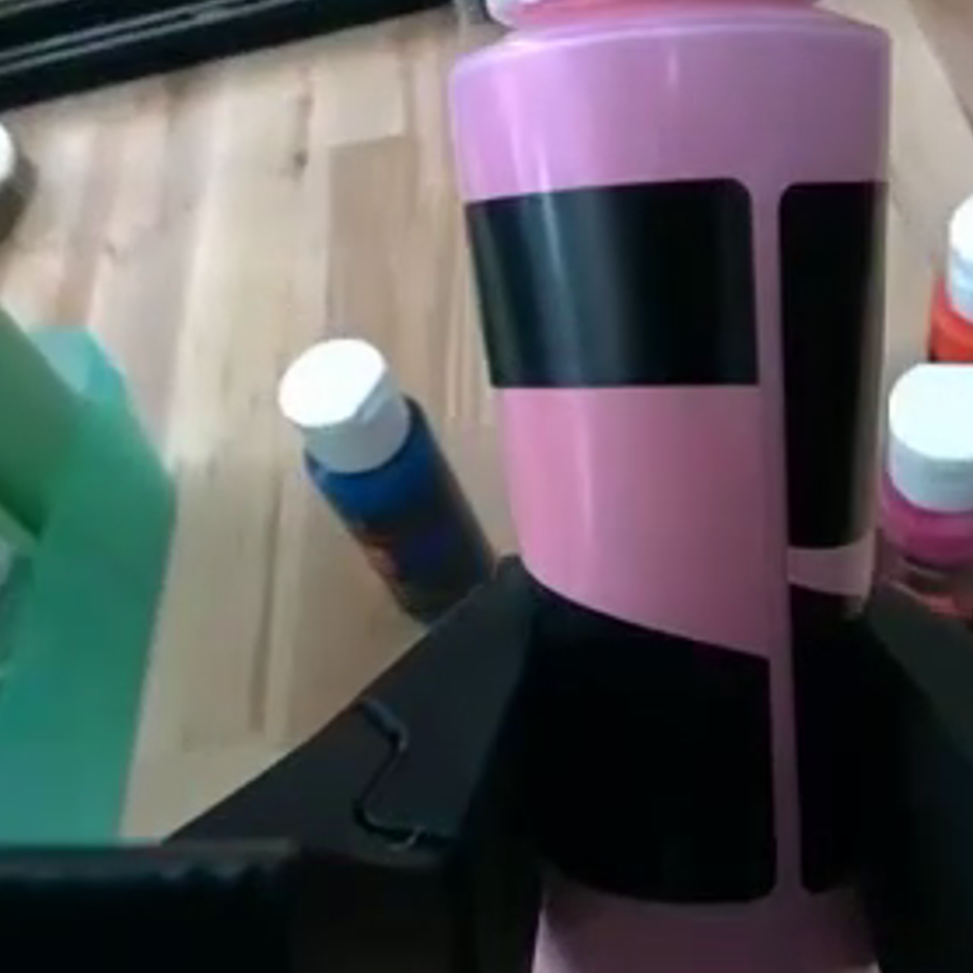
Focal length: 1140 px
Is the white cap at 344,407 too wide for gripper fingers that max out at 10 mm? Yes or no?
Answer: Yes
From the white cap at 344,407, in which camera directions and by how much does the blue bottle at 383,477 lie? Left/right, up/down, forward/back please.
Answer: 6 mm to the right, 17 mm down, 17 mm forward
